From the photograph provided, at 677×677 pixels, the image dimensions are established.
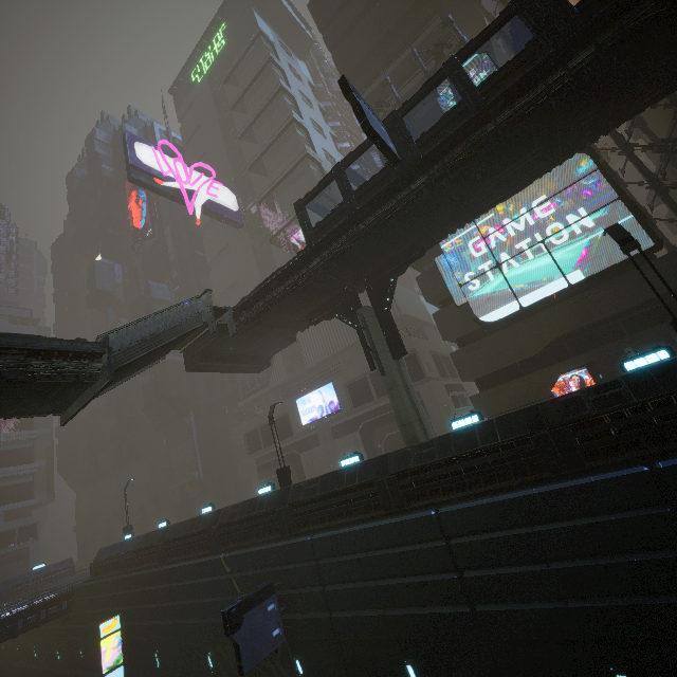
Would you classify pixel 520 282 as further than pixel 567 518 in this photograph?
Yes

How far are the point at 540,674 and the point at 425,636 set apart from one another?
326 cm

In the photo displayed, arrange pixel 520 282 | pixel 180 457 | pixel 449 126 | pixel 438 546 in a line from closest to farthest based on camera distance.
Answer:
1. pixel 438 546
2. pixel 449 126
3. pixel 520 282
4. pixel 180 457

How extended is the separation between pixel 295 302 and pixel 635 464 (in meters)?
15.3

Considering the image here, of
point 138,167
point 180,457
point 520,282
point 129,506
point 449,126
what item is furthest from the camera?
point 129,506

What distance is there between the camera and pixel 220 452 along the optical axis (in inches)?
1756

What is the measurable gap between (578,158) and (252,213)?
35.4m

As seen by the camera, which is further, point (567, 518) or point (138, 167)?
point (138, 167)

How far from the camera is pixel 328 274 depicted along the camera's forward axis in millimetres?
17375

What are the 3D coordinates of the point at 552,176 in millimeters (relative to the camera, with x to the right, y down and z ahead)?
(12379, -9384, 19562)

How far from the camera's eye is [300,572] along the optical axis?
1443 centimetres

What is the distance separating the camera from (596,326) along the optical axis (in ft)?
62.3

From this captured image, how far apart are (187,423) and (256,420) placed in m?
13.3

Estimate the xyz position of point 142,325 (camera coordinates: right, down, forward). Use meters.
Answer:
(-9.23, -0.62, 15.91)

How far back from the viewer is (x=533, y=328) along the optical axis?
64.3ft

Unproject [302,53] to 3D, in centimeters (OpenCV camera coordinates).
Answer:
(-624, -4872, 5784)

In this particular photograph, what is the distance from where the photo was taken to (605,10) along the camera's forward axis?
1012cm

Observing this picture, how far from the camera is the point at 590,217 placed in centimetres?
1830

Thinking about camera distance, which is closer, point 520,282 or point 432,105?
point 520,282

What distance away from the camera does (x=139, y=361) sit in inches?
634

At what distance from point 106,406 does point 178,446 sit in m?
18.3

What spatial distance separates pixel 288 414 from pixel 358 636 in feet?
81.2

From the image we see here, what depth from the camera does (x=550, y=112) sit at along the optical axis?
1203 centimetres
